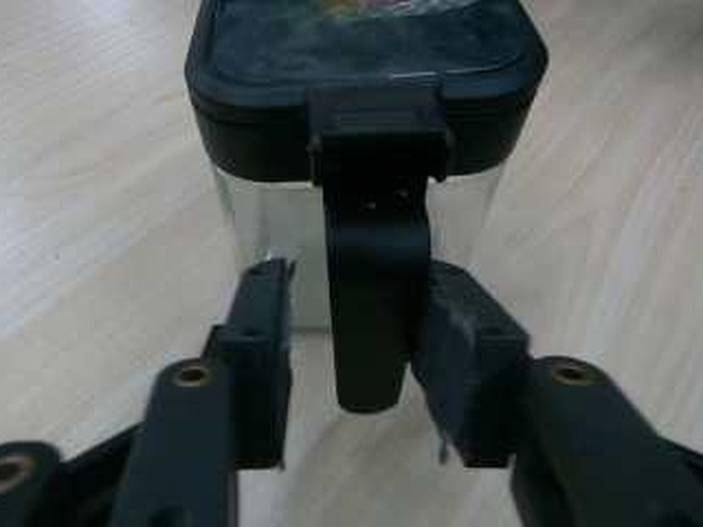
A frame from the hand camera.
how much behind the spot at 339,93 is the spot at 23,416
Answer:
approx. 5.0 centimeters
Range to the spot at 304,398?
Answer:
approx. 14.4 centimeters
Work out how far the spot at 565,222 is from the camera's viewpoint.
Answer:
approx. 19.0 centimeters
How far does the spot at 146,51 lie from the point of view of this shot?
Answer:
approx. 26.5 centimeters
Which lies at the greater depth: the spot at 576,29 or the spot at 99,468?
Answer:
the spot at 576,29
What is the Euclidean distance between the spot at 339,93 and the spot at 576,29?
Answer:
approx. 26.3 centimeters
